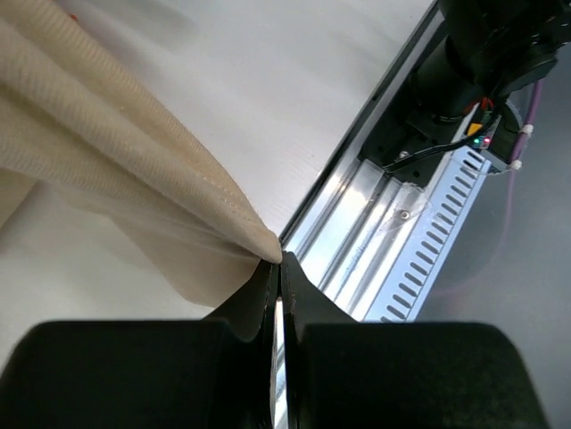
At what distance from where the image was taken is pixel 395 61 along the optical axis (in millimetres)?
359

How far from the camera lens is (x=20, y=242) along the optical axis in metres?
0.27

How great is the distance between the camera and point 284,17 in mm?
350

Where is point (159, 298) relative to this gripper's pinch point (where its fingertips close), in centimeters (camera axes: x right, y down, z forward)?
(-9.8, 4.4, 12.3)

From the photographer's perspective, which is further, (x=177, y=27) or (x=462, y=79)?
(x=177, y=27)

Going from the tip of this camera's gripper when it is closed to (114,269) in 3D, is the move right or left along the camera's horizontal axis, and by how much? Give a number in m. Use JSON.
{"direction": "left", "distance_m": 0.133}

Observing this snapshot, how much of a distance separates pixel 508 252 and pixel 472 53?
0.628 ft

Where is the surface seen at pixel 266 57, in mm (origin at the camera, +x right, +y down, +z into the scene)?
(-20, -155, 337)

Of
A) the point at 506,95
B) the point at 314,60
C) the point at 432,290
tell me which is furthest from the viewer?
the point at 314,60

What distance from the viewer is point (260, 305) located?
89mm

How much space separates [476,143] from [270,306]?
343 millimetres

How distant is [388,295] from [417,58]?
24.6 centimetres

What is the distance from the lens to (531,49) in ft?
0.73

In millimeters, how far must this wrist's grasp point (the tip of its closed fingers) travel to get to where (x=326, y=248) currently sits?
157

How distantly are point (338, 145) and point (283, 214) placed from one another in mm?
87

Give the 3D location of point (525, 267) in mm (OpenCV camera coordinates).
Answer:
(229, 48, 329)

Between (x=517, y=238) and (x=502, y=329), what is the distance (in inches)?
3.52

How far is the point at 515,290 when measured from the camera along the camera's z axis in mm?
322

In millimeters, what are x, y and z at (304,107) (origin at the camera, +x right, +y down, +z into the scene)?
(17, -105, 331)

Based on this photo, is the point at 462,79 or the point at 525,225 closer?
the point at 462,79

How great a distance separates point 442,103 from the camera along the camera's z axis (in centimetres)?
31.3

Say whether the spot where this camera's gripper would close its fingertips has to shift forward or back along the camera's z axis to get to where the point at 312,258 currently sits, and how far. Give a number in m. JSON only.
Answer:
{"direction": "forward", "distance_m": 0.149}

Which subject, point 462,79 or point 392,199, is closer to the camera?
point 462,79

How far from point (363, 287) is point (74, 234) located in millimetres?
240

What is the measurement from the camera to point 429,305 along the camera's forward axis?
1.002ft

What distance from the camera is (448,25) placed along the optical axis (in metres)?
0.26

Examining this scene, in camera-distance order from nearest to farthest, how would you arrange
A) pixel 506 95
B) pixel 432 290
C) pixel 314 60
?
1. pixel 506 95
2. pixel 432 290
3. pixel 314 60
